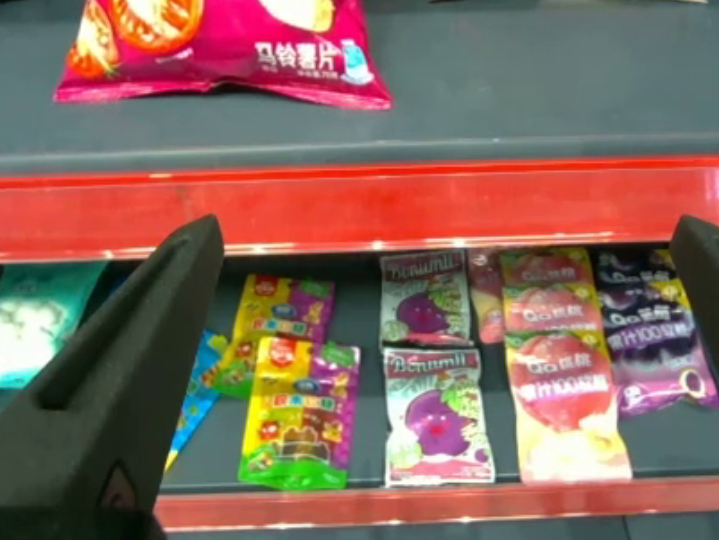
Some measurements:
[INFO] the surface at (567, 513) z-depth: 61 cm
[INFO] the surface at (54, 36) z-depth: 37 cm
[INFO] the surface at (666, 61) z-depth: 31 cm
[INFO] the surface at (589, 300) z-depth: 67 cm
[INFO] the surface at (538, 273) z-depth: 70 cm
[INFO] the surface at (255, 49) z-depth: 27 cm
